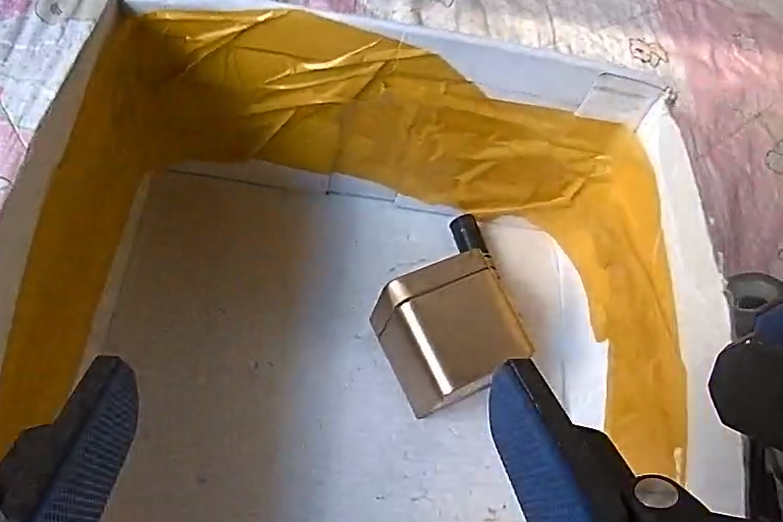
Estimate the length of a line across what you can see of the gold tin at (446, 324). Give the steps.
Physical size ≈ 5.5 cm
Edges: (419, 268), (478, 390)
Size in pixels = sqrt((478 - 419)^2 + (390 - 268)^2) = 136 px
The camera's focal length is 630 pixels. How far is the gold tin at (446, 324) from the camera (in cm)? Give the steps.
Distance = focal length * physical size / size in pixels = 630 * 5.5 / 136 = 25.5 cm
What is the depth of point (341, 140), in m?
0.28
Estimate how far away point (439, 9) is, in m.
0.41
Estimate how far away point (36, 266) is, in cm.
19.3
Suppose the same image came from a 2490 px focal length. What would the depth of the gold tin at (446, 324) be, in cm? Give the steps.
Distance = focal length * physical size / size in pixels = 2490 * 5.5 / 136 = 100.7 cm
